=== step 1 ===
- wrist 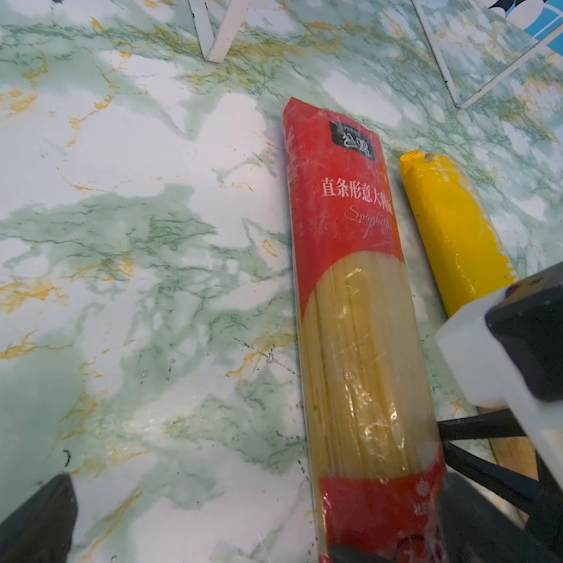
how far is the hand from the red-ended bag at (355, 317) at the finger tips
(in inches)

4.5

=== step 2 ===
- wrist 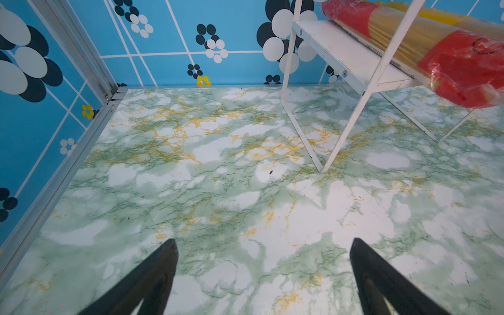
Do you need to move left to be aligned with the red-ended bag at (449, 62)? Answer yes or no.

No

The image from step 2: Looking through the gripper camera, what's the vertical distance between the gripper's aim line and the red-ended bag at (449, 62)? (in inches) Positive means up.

3.1

